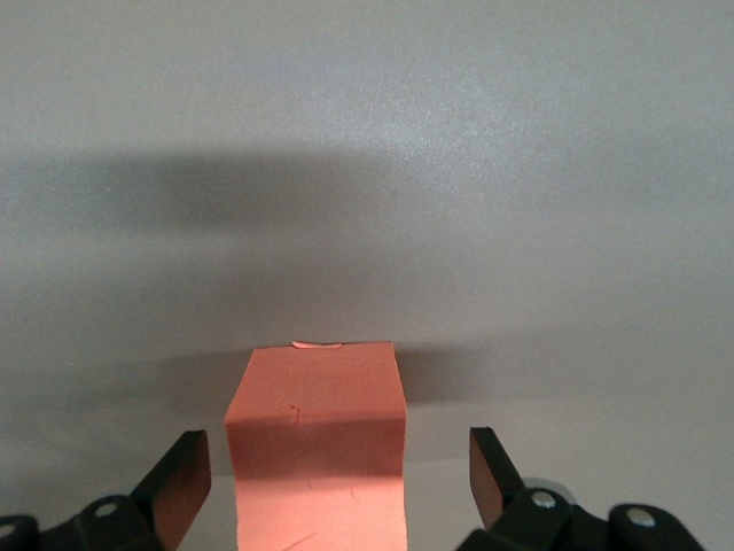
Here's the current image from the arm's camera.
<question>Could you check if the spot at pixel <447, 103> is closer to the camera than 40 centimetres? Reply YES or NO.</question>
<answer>YES.</answer>
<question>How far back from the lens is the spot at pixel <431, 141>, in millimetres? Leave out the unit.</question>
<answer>179</answer>
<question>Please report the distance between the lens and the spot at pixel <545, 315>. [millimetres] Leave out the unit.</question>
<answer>200</answer>
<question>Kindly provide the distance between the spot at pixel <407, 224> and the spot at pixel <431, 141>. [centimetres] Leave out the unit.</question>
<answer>3.5</answer>
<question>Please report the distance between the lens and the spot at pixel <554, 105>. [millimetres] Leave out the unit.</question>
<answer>178</answer>
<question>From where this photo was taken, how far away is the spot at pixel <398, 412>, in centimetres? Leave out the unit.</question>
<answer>14.2</answer>
